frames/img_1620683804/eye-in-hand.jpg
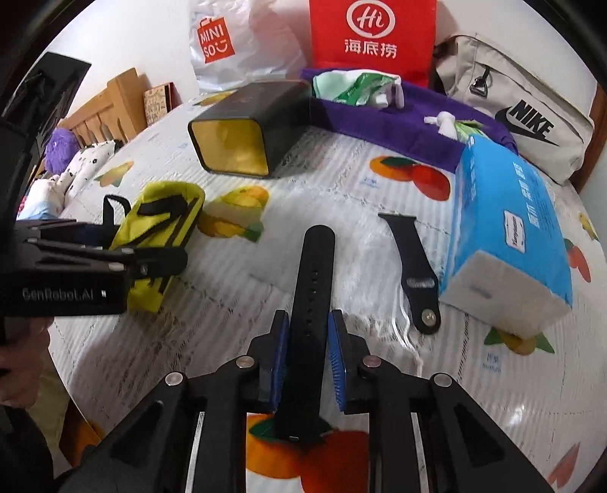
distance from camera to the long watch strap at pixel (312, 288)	13.5cm.
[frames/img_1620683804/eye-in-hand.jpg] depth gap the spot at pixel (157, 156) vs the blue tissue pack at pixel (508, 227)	15.9cm.
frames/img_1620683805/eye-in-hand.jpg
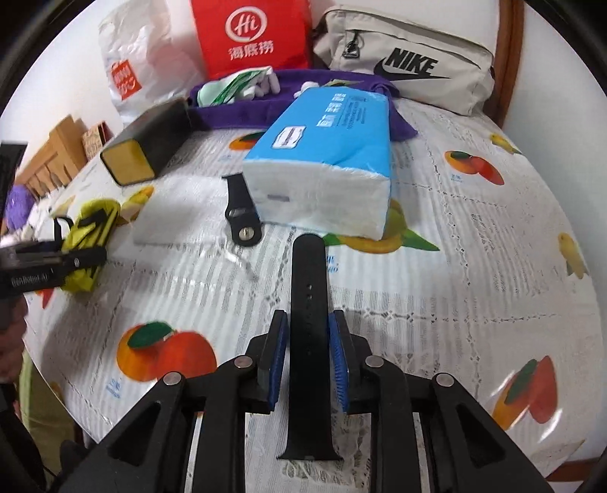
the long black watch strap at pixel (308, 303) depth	12.6cm.
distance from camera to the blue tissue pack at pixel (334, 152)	12.1cm.
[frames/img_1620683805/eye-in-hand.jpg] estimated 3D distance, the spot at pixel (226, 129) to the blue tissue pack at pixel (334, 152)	23.0cm.
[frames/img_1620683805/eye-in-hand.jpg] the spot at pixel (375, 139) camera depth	12.8cm.
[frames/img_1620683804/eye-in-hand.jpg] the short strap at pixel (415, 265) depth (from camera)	14.1cm.
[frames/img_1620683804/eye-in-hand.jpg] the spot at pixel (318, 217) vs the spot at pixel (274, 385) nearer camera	The spot at pixel (274, 385).
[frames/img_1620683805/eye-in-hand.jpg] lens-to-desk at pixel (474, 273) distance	13.5cm.
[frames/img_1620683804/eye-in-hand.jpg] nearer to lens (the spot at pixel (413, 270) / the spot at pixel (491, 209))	The spot at pixel (491, 209).
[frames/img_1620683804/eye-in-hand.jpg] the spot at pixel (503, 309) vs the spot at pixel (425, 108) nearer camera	The spot at pixel (503, 309).
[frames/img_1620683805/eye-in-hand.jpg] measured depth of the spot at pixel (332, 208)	14.1cm.
